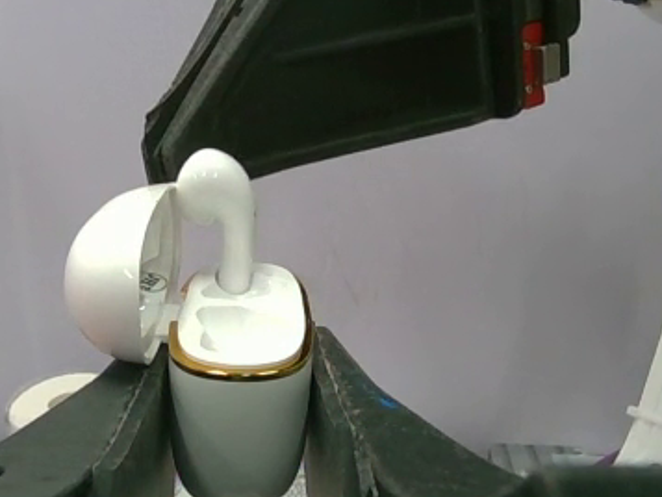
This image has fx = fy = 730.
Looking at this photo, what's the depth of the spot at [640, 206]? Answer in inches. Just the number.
28.1
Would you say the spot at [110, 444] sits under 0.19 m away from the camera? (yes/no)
yes
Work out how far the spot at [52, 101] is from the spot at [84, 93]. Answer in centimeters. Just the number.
3.5
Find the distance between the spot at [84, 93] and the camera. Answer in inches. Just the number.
27.2
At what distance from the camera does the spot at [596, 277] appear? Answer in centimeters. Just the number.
73.9
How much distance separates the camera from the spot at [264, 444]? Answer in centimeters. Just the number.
10.8
